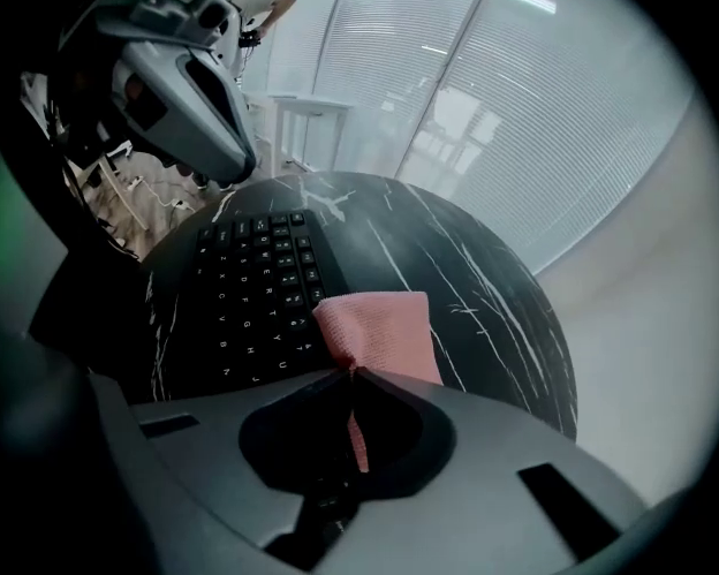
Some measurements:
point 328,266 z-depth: 15.5 cm
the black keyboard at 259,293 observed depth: 12.5 cm
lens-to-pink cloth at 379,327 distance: 13.2 cm
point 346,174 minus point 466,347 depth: 12.6 cm
